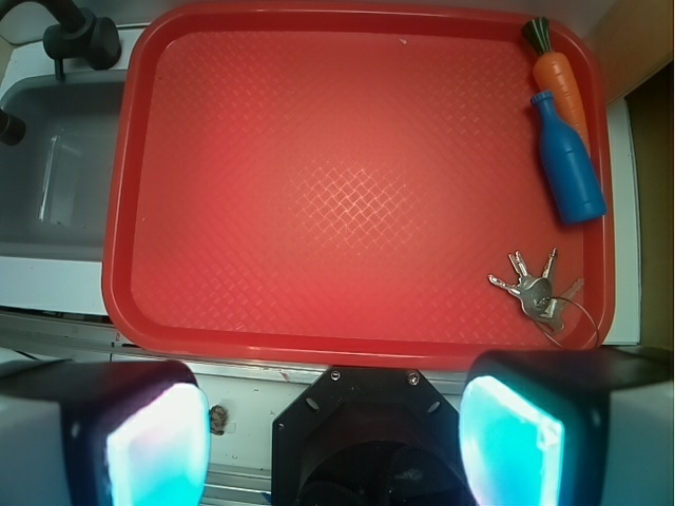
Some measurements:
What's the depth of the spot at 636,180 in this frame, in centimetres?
28.0 centimetres
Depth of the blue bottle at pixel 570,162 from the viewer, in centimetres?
25.6 centimetres
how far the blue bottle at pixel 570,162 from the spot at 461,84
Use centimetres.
11.3 centimetres
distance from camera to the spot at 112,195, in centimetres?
29.3 centimetres
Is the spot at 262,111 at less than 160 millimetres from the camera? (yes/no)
no
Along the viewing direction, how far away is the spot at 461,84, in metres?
0.298 metres
